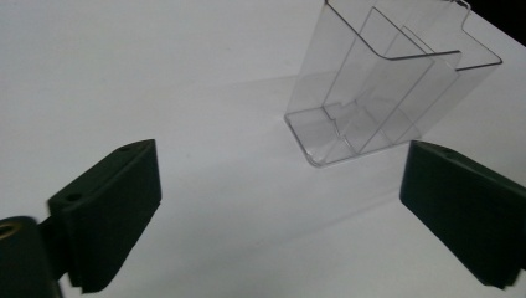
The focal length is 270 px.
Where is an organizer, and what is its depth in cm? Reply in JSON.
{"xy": [395, 62], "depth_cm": 13.3}
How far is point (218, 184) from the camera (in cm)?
18.8
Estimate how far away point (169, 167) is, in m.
0.19
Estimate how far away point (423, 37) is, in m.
0.22
